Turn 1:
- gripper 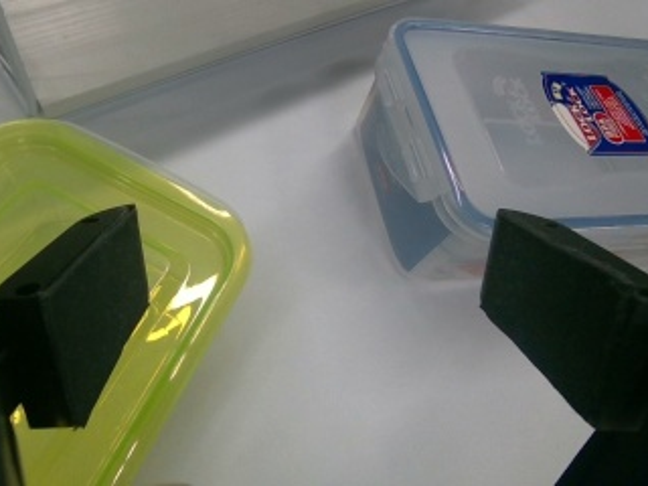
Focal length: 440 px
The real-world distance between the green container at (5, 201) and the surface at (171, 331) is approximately 8cm.
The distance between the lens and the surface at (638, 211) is 20cm.
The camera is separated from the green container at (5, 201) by 15cm.
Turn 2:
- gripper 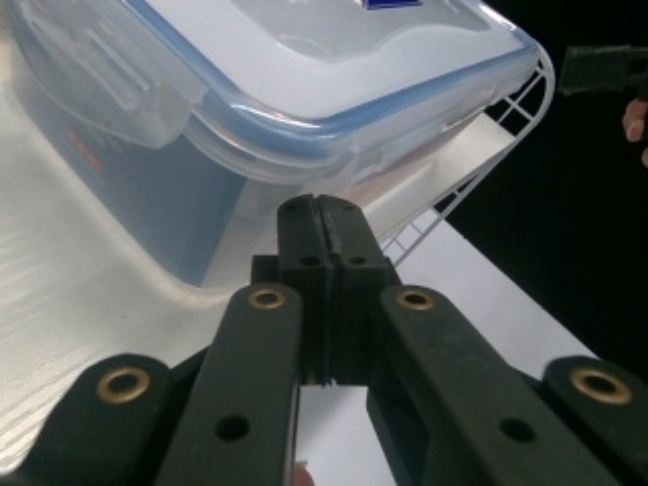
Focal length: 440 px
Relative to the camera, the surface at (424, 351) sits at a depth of 7cm.
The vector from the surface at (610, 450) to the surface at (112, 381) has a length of 6cm.
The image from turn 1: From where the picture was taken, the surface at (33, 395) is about 7cm away.
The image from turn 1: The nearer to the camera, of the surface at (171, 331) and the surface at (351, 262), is the surface at (171, 331).
